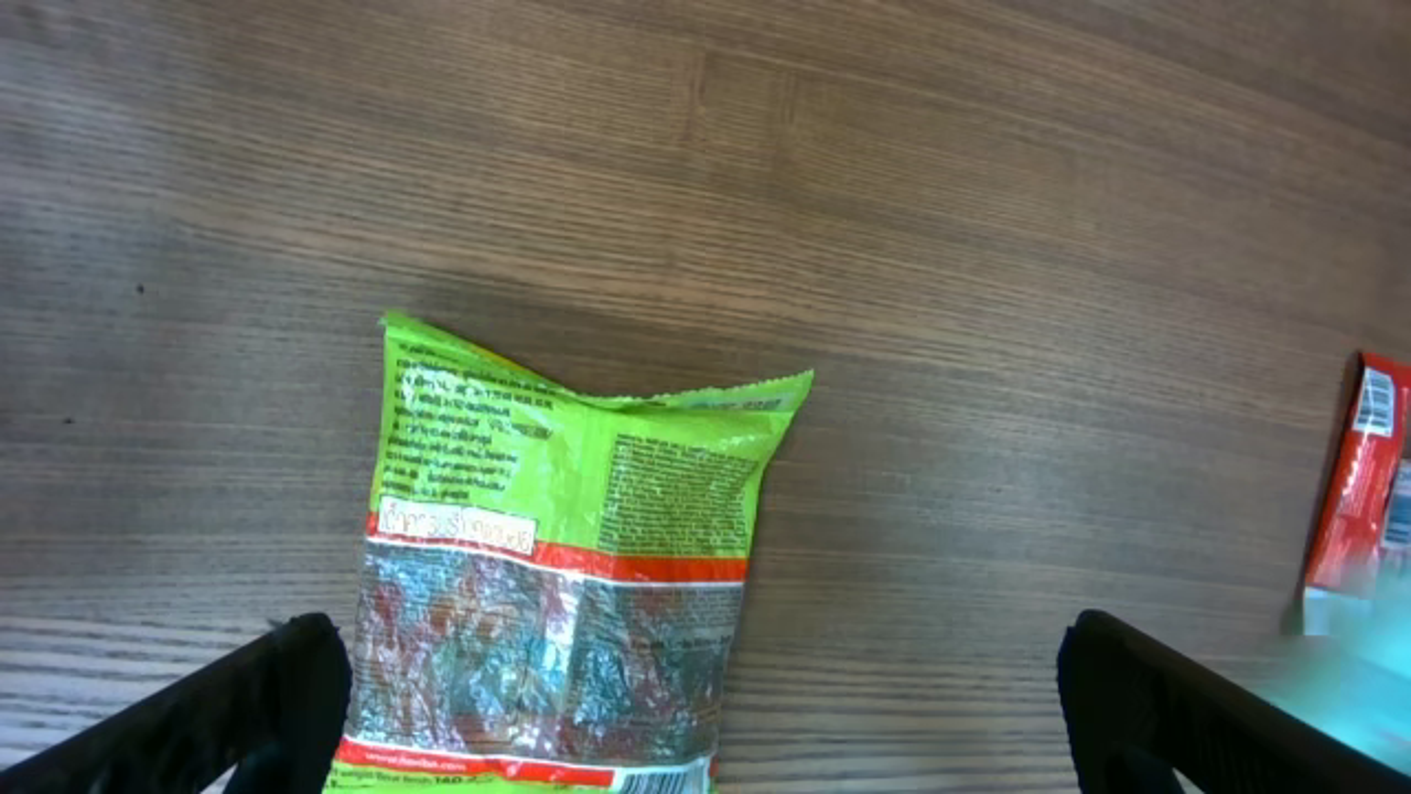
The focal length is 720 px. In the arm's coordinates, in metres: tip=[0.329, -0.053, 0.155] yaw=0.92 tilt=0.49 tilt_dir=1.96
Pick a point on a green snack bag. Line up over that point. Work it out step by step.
Green snack bag: at (561, 510)
Spot straight below the gripper: (589, 488)
Gap right in the picture ~ -0.009 m
Gap up in the picture ~ -0.007 m
Picture right, in the arm's axes = (cos(yaw), sin(yaw)) = (cos(0.92), sin(0.92)) = (0.606, 0.796)
Picture up, in the arm's axes = (-sin(yaw), cos(yaw)) = (-0.796, 0.606)
Move = gap right * picture right + gap up * picture up = -0.009 * (0.606, 0.796) + (-0.007) * (-0.796, 0.606) = (0.000, -0.011) m
Target = tip + move = (0.329, -0.053) + (0.000, -0.011) = (0.329, -0.064) m
Distance to move = sqrt(0.000**2 + (-0.011)**2) = 0.011 m
Lined up already (within 0.02 m)? 0.011 < 0.02, so yes
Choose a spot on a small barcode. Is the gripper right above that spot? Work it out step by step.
Small barcode: at (1374, 422)
Spot straight below the gripper: (589, 488)
Gap right in the picture ~ 0.402 m
Gap up in the picture ~ 0.017 m
Picture right, in the arm's axes = (cos(yaw), sin(yaw)) = (cos(0.92), sin(0.92)) = (0.606, 0.796)
Picture up, in the arm's axes = (-sin(yaw), cos(yaw)) = (-0.796, 0.606)
Move = gap right * picture right + gap up * picture up = 0.402 * (0.606, 0.796) + 0.017 * (-0.796, 0.606) = (0.230, 0.330) m
Target = tip + move = (0.329, -0.053) + (0.230, 0.330) = (0.559, 0.277) m
Distance to move = sqrt(0.230**2 + 0.330**2) = 0.402 m
Lined up (within 0.02 m)? 0.402 >= 0.02, so no
